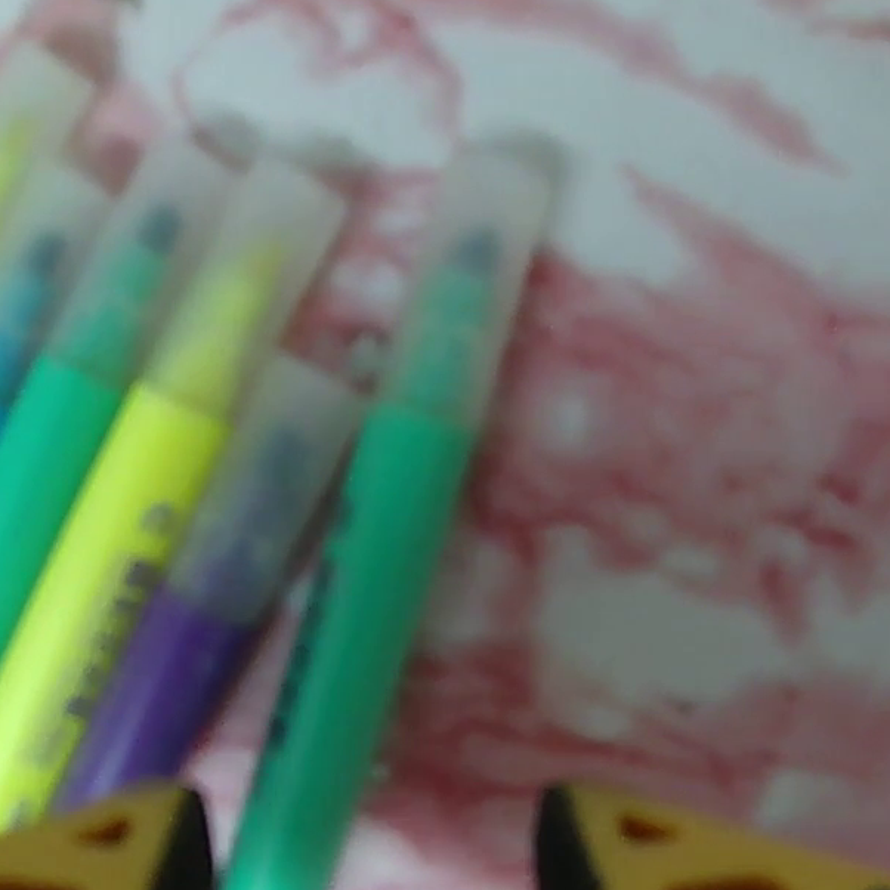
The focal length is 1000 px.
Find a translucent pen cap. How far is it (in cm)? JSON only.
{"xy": [280, 223], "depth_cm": 13.4}
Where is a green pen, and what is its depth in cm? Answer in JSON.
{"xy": [371, 586], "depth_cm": 12.5}
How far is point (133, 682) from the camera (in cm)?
12.7
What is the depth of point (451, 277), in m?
0.13
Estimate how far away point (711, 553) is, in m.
0.13
